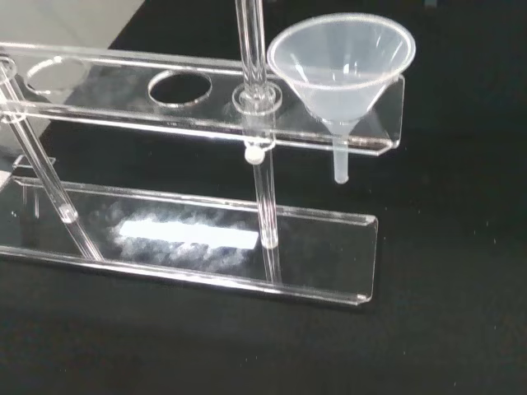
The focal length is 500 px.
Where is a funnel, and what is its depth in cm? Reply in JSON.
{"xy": [339, 59], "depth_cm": 34.2}
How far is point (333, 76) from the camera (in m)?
0.340
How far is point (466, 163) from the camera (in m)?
0.545
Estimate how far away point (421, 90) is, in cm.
63.6
